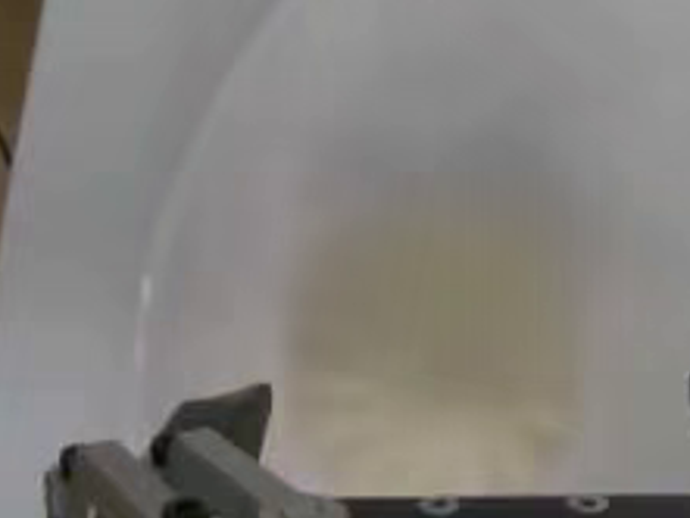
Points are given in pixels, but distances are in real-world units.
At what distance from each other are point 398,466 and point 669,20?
0.474 ft

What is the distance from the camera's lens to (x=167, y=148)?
0.918 feet

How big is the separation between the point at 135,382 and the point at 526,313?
108 mm

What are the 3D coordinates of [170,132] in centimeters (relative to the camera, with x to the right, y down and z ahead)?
(-4.6, -3.4, 27.9)

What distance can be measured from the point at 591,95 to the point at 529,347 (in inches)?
2.85

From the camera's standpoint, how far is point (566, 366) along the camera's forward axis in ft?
0.950

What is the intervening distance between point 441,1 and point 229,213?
80mm

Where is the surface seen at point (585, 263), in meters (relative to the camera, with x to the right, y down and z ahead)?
(0.068, 0.001, 0.285)

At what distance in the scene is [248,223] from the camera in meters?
0.279

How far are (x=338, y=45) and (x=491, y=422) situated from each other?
0.113 m

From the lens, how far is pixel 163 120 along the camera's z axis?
27.9 cm

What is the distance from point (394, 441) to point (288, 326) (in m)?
0.044

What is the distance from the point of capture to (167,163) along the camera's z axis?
28.0cm

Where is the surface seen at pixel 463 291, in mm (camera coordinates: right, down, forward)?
(33, 9, 284)

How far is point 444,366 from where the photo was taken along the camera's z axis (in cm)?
28.7

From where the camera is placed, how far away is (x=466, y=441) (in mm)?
291

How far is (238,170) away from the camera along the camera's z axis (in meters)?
0.277

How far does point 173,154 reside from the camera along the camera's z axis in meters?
0.280
